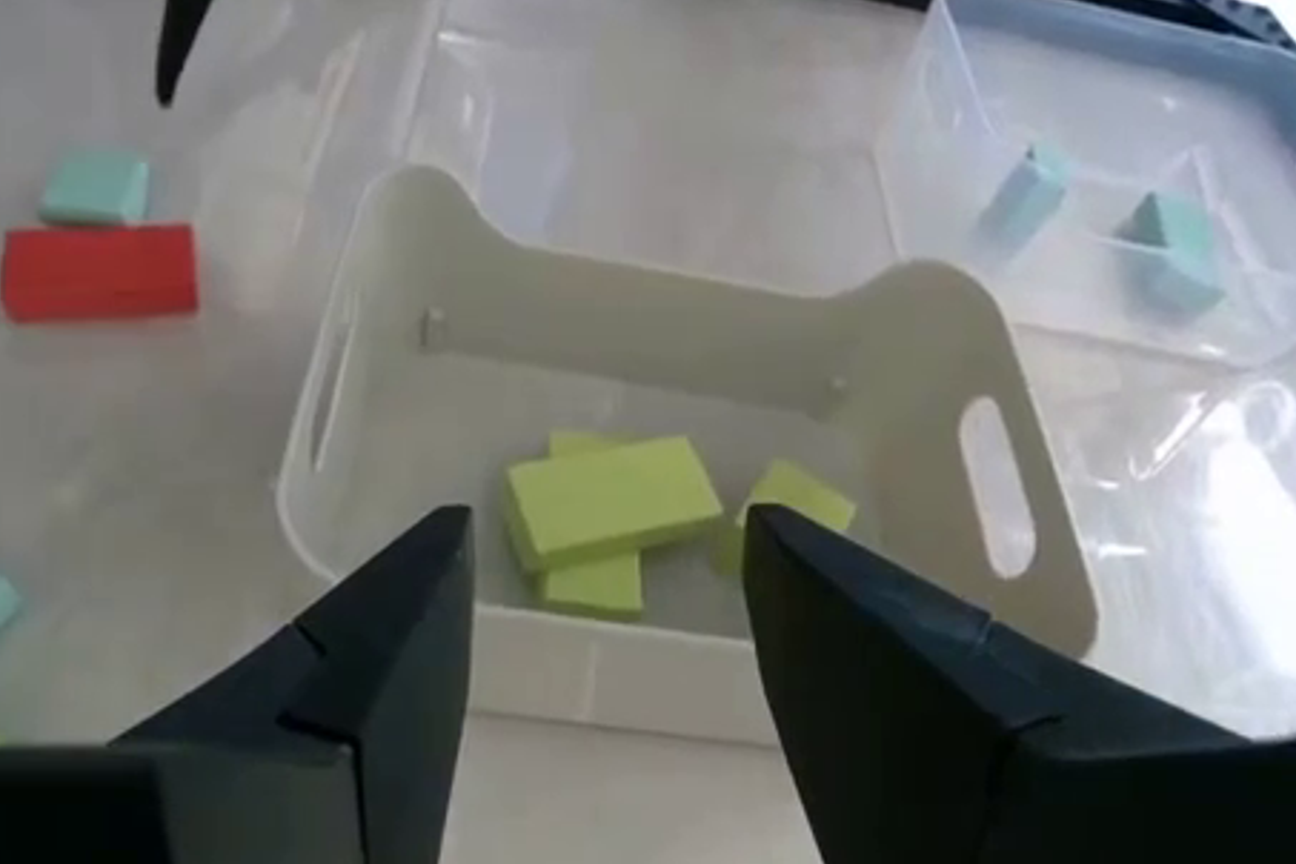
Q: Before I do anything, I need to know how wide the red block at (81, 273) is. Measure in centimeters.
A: 3.1 centimeters.
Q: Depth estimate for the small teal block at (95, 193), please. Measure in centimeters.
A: 32.9 centimeters.
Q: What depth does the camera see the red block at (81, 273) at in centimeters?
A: 30.8 centimeters.
